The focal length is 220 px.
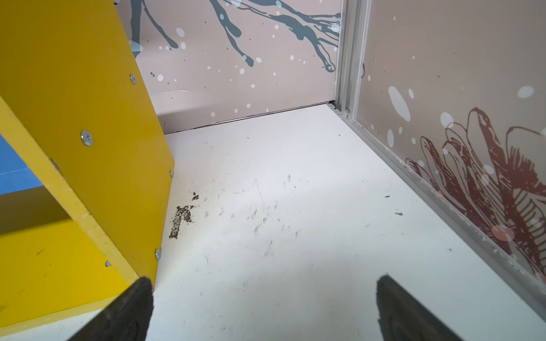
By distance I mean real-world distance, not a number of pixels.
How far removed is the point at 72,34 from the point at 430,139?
1.331 ft

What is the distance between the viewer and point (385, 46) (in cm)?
36.8

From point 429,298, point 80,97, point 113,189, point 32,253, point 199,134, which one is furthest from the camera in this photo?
point 199,134

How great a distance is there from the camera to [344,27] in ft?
1.388

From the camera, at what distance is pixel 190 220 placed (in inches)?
10.69

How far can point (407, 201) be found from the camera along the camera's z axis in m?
0.270

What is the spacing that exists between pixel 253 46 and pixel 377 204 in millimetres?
344

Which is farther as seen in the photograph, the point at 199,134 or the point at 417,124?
the point at 199,134

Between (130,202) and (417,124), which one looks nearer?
(130,202)

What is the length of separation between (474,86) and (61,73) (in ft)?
1.212

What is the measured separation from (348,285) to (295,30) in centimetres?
40.9

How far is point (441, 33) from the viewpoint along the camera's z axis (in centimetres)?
26.8

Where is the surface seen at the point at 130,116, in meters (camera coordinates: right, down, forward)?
(-0.146, -0.052, 0.222)

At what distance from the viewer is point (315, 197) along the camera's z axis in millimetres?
285

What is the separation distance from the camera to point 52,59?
5.02 inches

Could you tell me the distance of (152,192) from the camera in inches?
9.81

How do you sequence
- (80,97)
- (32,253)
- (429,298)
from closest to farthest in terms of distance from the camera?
(80,97), (429,298), (32,253)

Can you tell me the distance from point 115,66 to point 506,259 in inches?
17.67

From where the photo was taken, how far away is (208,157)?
366mm

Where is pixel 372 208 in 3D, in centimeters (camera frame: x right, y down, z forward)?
(11.4, 4.0, 26.6)

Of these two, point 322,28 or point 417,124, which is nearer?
point 417,124

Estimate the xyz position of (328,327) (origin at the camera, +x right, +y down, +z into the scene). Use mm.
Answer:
(43, 114, 184)

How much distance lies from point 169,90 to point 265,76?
19.5 centimetres
